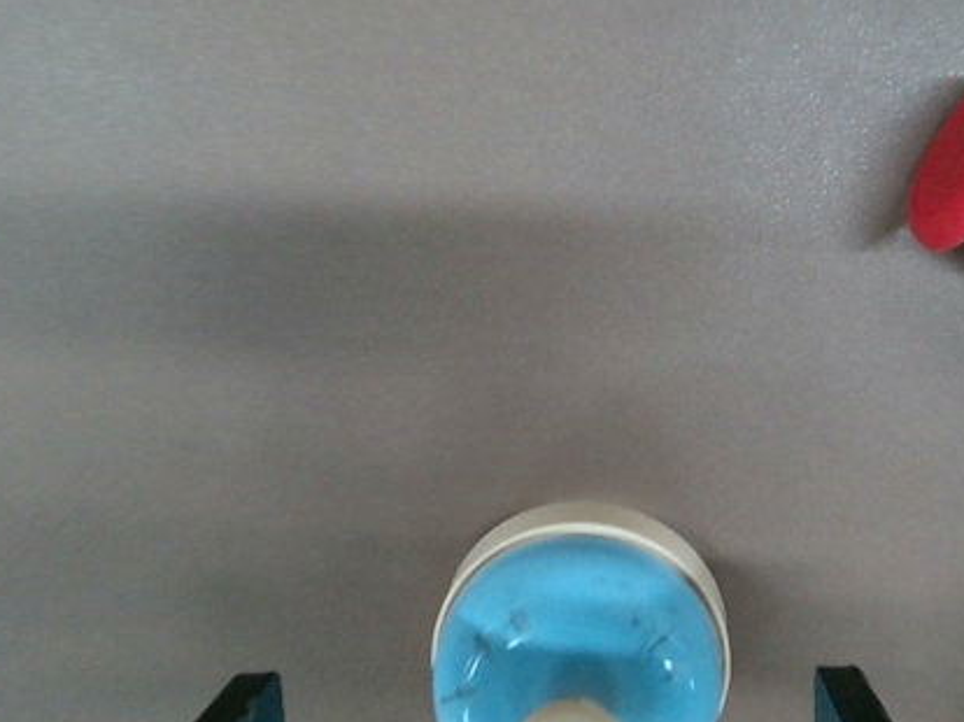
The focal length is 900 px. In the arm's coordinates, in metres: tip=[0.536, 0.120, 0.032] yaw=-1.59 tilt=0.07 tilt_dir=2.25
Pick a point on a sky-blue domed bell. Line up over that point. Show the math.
Sky-blue domed bell: pixel (583, 692)
Going straight down, the gripper lands at: (549, 681)
Gap right in the picture ≈ 0.006 m
Gap up in the picture ≈ -0.002 m
Picture right, in the arm's axes = (cos(yaw), sin(yaw)) = (cos(-1.59), sin(-1.59)) = (-0.019, -1.000)
Picture up, in the arm's axes = (-sin(yaw), cos(yaw)) = (1.000, -0.019)
Move = gap right · picture right + gap up · picture up = 0.006 · (-0.019, -1.000) + (-0.002) · (1.000, -0.019) = (-0.002, -0.006) m
New position = tip + move = (0.536, 0.120) + (-0.002, -0.006) = (0.534, 0.114) m
Distance to move = √((-0.002)² + (-0.006)²) = 0.006 m
Lined up before moving (within 0.02 m)? 0.006 < 0.02, so yes
